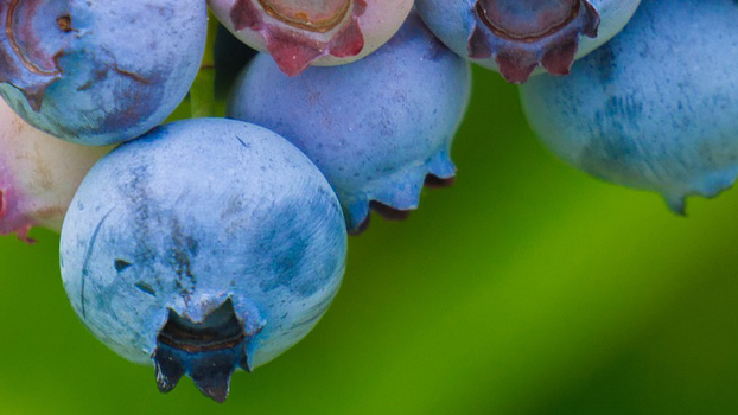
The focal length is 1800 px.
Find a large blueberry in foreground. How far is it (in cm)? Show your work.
Position in the image: (204, 248)
Endpoints: (64, 280), (342, 221)
Size in the image = √((342 − 64)² + (280 − 221)²) = 284 px
Actual size ≈ 1.5 cm
Depth = focal length × actual size ÷ size in the image = 1800 × 1.5 ÷ 284 = 9.5 cm
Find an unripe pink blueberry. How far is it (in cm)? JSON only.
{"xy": [20, 166], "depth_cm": 10.2}
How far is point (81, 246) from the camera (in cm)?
9.3
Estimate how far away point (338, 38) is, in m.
0.092
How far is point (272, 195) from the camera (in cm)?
9.2
